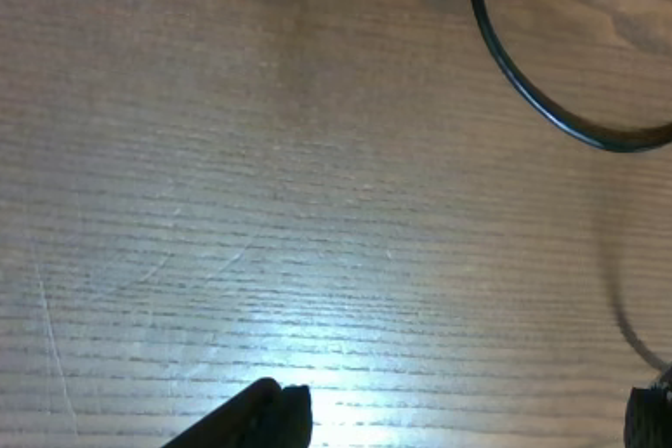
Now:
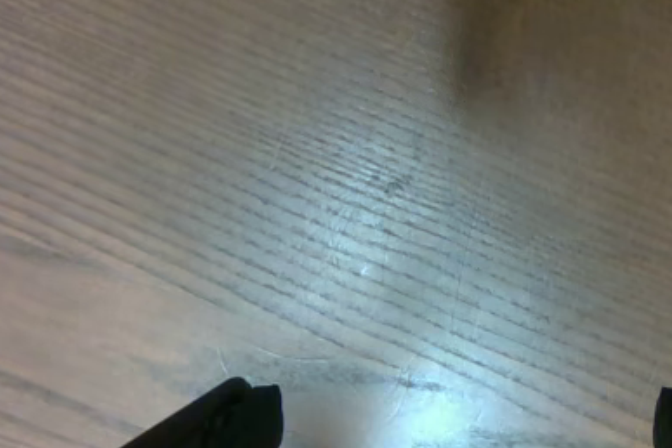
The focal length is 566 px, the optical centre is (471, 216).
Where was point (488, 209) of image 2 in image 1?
[55, 274]
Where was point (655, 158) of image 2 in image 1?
[217, 173]
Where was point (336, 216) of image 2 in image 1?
out of view
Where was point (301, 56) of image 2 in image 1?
out of view
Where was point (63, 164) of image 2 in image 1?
out of view
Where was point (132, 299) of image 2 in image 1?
out of view
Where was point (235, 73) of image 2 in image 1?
out of view
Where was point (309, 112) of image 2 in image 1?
out of view
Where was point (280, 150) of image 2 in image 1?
out of view
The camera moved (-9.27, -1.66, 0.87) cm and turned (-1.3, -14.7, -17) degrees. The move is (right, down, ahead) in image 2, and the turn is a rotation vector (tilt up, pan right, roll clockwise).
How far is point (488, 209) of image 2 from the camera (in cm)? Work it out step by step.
In image 1: (55, 274)
Lens distortion: small
Without the rotation = (55, 274) rotated by (1.3, 14.7, 17) degrees = (248, 166)
Parallax in x = 248 - 488 = -240 px
Pixels from centre = 248 - 471 = -223 px
Depth = (focal length * move right - pixels from centre * move ahead) / parallax = (566 * (-9.27) - (-223) * 0.87) / (-240) = (-5246.82 - (-194.01)) / (-240) = -5052.81 / (-240) = 21.1 cm
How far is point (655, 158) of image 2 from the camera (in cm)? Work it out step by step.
In image 1: (217, 173)
Lens distortion: small
Without the rotation = (217, 173) rotated by (1.3, 14.7, 17) degrees = (397, 117)
Parallax in x = 397 - 655 = -258 px
Pixels from centre = 397 - 471 = -74 px
Depth = (focal length * move right - pixels from centre * move ahead) / parallax = (566 * (-9.27) - (-74) * 0.87) / (-258) = (-5246.82 - (-64.38)) / (-258) = -5182.44 / (-258) = 20.1 cm
